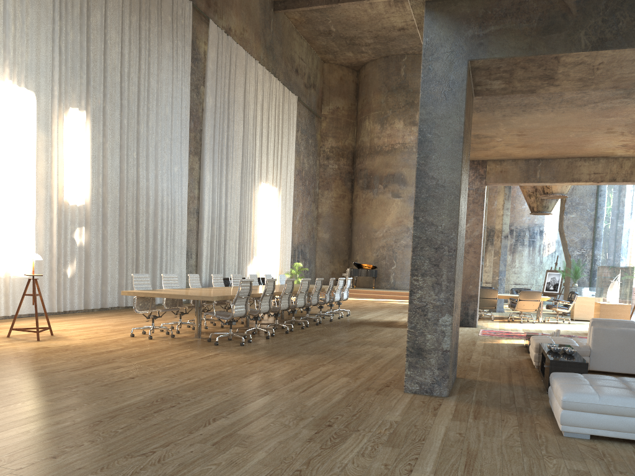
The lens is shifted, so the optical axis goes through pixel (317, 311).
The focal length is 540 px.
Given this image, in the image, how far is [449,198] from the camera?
17.4 ft

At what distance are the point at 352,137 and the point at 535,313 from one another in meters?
14.8

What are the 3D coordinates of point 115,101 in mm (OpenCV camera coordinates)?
(-4773, -4946, 12847)

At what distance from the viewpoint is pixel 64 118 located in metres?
11.5

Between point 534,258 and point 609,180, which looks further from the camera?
point 534,258

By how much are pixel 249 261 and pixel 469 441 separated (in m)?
16.9

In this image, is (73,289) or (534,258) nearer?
(73,289)

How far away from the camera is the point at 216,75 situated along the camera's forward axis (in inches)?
679

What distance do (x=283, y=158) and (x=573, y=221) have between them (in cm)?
1154

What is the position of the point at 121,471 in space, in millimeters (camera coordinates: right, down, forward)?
(-1147, 933, 3183)

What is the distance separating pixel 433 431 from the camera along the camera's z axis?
13.9 feet

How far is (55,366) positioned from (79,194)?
22.9 ft

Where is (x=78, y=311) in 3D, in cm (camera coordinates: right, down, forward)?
(-543, 0, 1238)

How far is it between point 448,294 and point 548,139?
6601 mm

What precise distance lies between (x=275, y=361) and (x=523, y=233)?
68.0 feet

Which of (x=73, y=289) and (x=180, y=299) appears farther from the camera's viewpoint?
(x=73, y=289)

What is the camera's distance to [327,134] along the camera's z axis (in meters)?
27.8

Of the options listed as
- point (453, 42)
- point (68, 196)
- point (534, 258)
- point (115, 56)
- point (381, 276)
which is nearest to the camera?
point (453, 42)

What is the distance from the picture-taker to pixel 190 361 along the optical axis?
687 centimetres

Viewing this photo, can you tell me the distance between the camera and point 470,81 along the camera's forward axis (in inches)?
219

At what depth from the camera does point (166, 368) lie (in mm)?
6327

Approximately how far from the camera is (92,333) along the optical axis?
909 centimetres

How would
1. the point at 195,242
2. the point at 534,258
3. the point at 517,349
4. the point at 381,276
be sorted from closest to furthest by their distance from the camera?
1. the point at 517,349
2. the point at 195,242
3. the point at 534,258
4. the point at 381,276
